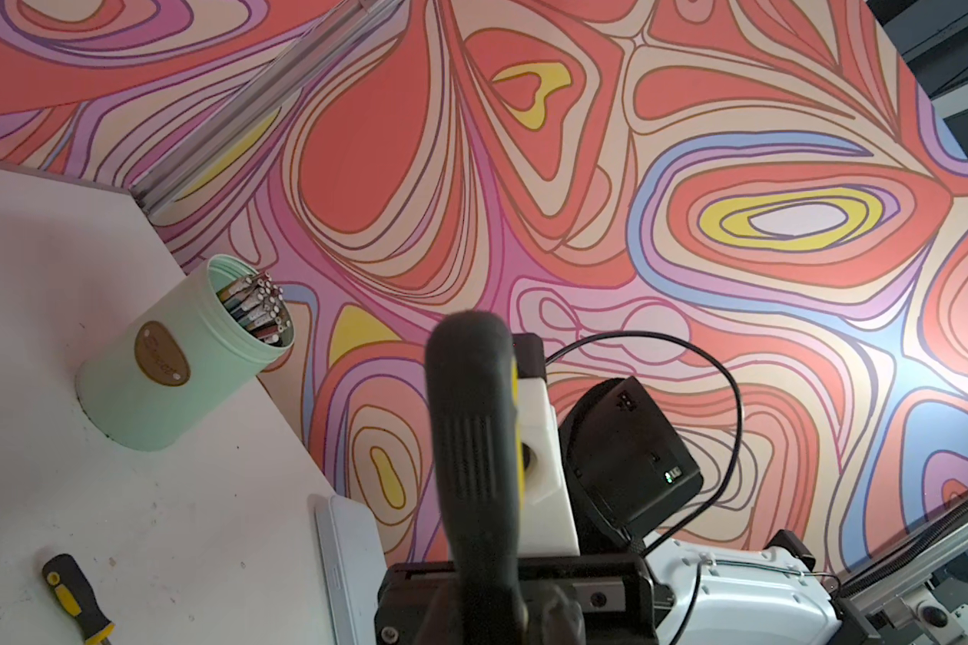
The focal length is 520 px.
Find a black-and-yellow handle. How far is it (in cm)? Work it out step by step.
Pixel: (63, 576)
Edge pixels: (52, 558), (104, 638)
Size in the image = sqrt((104 - 52)^2 + (638 - 558)^2) = 95 px
Actual size: about 6.2 cm
Depth = focal length * actual size / size in the image = 520 * 6.2 / 95 = 33.9 cm
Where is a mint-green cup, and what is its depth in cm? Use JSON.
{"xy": [170, 368], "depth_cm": 44.1}
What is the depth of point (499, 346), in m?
0.081
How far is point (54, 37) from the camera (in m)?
0.494
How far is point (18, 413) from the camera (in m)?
0.399
